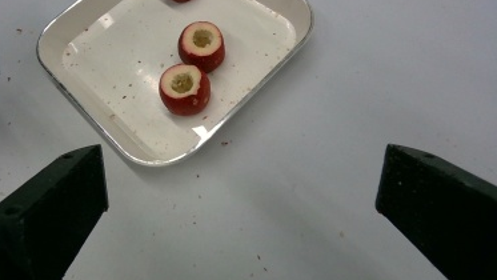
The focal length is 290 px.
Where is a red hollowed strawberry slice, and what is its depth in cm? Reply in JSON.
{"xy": [184, 82], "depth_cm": 17.7}
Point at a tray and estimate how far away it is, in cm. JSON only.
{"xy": [107, 44], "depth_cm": 21.4}
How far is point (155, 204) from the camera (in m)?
0.166
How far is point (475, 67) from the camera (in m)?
0.174
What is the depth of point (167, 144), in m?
0.177
